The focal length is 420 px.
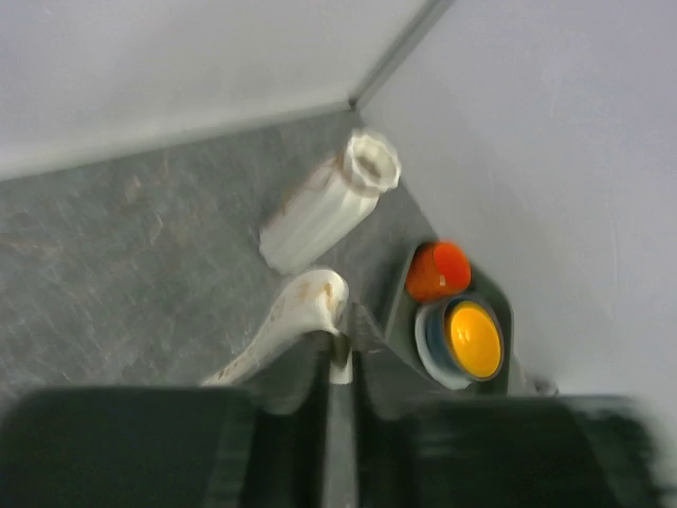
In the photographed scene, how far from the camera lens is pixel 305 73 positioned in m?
0.70

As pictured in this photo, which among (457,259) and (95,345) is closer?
(95,345)

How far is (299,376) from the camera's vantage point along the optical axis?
8.1 cm

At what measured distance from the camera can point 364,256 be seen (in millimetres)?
715

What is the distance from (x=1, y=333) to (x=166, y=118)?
1.116 ft

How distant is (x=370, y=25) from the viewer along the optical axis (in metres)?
0.68

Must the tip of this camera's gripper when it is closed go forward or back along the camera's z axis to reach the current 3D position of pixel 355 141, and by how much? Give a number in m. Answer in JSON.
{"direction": "forward", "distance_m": 0.301}

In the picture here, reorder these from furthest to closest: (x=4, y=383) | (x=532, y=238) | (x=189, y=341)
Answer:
(x=532, y=238) → (x=189, y=341) → (x=4, y=383)

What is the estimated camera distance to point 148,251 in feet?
1.70

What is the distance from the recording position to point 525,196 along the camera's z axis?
74.1 centimetres

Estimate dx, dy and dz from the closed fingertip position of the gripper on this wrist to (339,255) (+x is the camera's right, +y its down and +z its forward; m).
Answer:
(-0.007, -0.019, 0.536)

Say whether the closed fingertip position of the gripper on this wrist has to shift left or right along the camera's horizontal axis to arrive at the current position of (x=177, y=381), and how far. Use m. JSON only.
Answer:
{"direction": "left", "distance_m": 0.193}

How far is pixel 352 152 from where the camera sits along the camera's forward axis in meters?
0.44

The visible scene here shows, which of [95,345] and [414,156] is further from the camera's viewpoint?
[414,156]

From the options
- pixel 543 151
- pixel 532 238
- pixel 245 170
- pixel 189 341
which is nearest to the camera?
pixel 189 341

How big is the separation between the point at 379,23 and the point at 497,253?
18.66 inches

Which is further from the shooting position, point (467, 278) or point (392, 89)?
point (392, 89)

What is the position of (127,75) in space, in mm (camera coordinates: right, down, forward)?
(-252, -209, 475)

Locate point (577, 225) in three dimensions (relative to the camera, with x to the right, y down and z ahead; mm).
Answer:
(397, -51, 702)

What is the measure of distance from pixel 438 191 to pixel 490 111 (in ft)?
0.61

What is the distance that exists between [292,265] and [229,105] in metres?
0.28

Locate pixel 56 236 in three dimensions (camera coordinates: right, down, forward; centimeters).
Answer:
(-32.9, -2.2, 46.8)

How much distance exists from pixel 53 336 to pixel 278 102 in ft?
1.65

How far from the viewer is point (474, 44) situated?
70.3 cm

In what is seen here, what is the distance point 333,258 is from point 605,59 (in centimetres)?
49.6

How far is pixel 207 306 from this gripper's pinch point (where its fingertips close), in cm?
42.3

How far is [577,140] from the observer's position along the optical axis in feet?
2.14
